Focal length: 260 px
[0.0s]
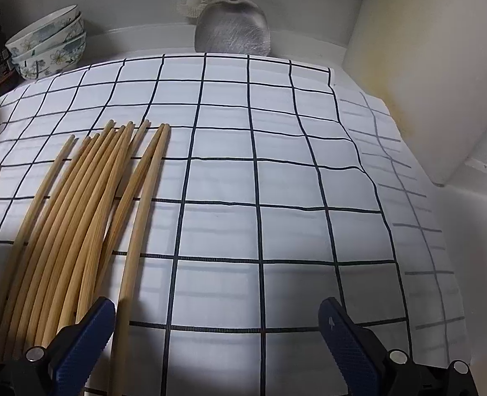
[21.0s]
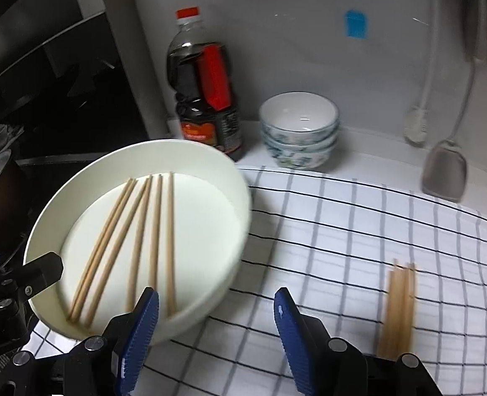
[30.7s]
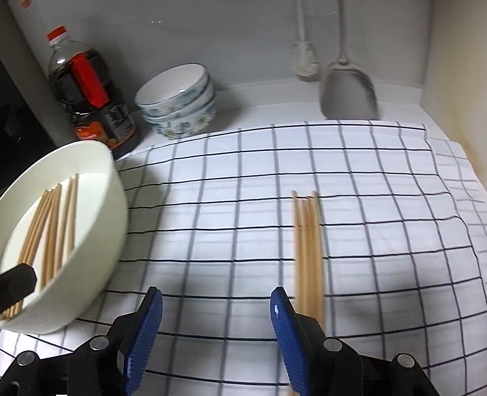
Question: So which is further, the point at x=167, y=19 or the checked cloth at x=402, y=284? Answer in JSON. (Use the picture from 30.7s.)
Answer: {"result": "point at x=167, y=19"}

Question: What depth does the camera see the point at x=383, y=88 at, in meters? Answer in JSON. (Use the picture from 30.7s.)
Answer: {"result_m": 0.410}

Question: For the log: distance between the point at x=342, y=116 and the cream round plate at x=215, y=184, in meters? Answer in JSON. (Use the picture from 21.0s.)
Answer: {"result_m": 0.260}

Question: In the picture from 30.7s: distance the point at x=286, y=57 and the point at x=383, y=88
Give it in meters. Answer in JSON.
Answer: {"result_m": 0.194}

